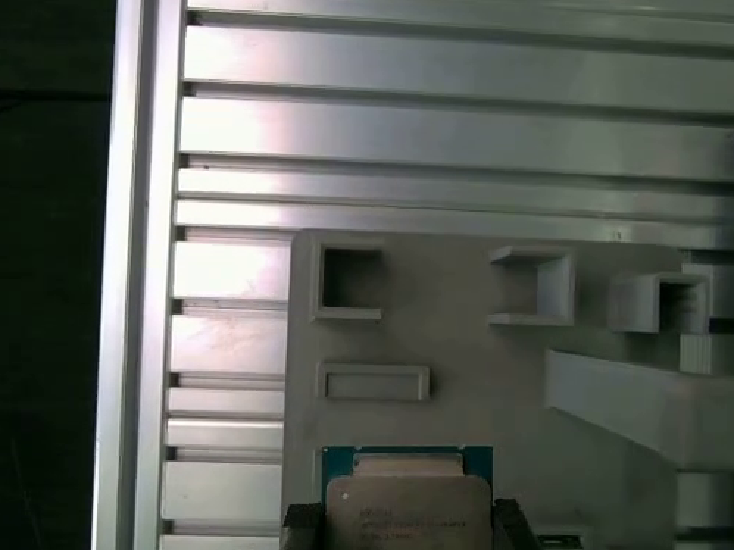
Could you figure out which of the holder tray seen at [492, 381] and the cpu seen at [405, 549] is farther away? holder tray
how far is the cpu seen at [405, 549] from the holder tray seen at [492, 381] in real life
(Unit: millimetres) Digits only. 181
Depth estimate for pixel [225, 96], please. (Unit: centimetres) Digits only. 32.7
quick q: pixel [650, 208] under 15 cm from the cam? No
